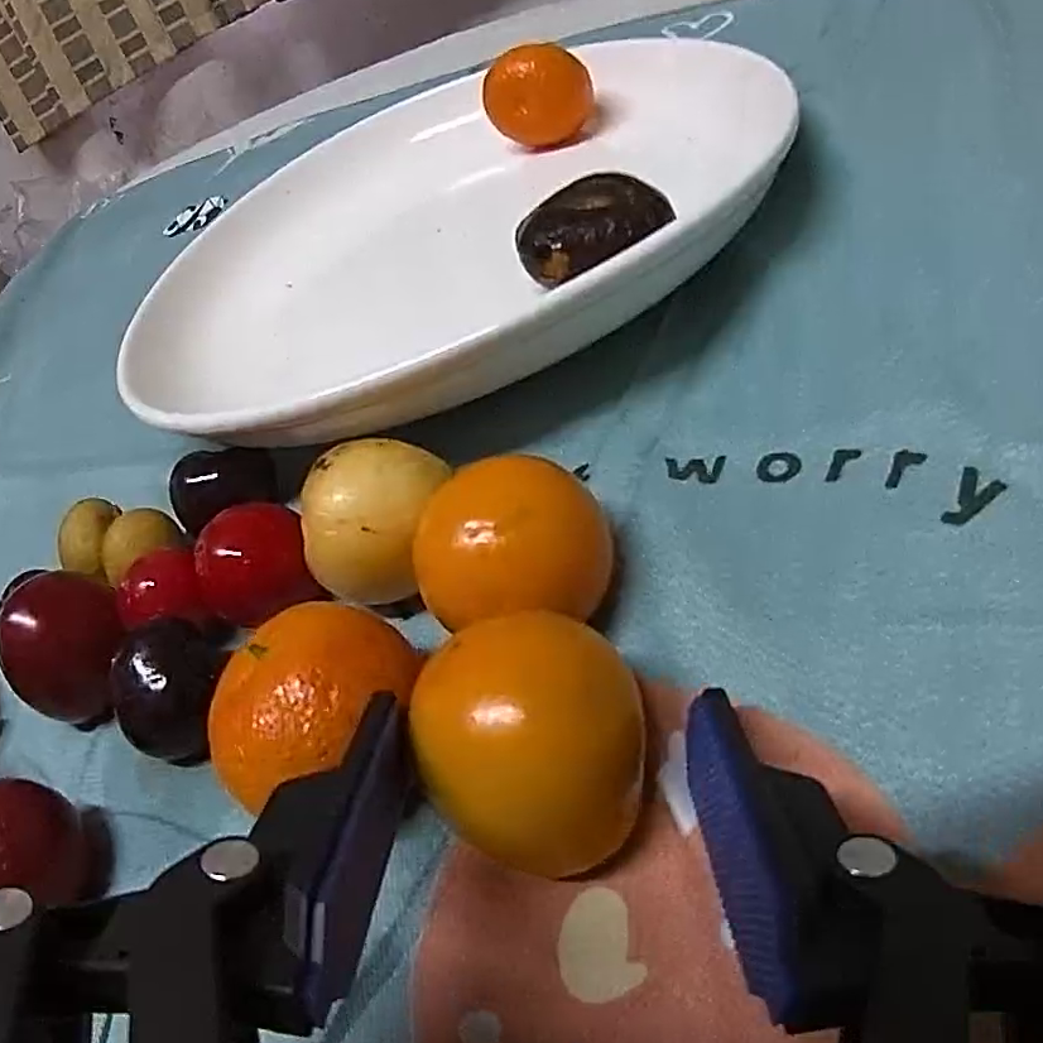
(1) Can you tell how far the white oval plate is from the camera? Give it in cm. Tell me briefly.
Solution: 27.9 centimeters, roughly.
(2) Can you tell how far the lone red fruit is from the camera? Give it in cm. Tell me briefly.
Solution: 12.7 centimeters, roughly.
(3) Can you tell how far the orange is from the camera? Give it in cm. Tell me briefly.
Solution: 10.4 centimeters, roughly.
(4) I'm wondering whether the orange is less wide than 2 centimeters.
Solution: No.
